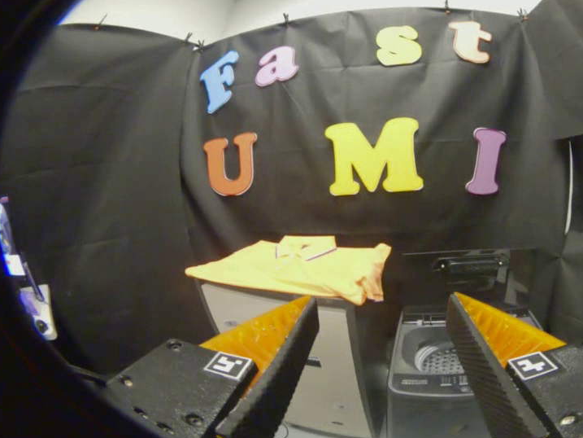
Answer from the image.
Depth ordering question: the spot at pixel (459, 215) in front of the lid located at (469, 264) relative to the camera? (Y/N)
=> N
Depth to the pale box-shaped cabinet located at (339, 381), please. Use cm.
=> 47.4cm
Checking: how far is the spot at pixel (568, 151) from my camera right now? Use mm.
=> 482mm
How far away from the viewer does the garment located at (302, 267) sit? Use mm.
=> 548mm
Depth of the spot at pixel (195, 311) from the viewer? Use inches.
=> 48.4in
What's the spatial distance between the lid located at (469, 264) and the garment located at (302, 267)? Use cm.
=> 38.5cm
